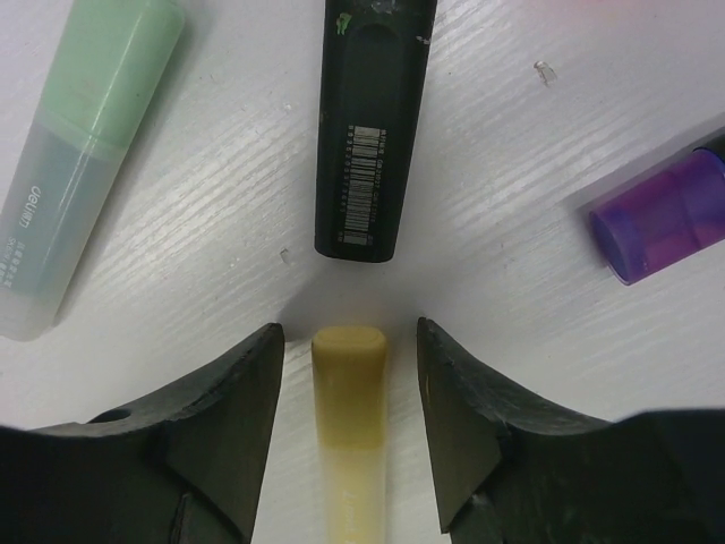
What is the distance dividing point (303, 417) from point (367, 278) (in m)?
0.060

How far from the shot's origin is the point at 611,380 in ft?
0.493

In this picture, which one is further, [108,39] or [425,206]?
[425,206]

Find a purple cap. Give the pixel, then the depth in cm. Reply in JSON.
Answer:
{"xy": [668, 214], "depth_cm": 11.6}

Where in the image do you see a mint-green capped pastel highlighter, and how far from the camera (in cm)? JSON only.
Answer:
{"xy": [118, 62], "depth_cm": 10.9}

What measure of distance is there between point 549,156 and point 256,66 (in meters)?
0.086

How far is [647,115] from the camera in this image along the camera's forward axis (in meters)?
0.121

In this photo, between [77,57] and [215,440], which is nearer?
[215,440]

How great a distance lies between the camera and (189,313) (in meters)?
0.151

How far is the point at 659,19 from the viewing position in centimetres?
11.3

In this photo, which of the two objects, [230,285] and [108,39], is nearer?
[108,39]

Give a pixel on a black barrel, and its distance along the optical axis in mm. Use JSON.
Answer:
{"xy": [370, 125], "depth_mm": 114}

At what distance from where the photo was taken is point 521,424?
6.6 centimetres

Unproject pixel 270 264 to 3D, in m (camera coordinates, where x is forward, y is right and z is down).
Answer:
(0.143, -0.030, -0.003)

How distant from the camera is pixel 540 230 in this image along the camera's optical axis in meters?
0.134

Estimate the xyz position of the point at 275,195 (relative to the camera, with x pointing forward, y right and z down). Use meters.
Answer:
(0.135, -0.027, -0.024)

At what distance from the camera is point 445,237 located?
136mm

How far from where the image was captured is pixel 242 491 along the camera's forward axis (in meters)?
0.098

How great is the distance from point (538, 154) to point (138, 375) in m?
0.153

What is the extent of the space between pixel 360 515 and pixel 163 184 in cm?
13.2
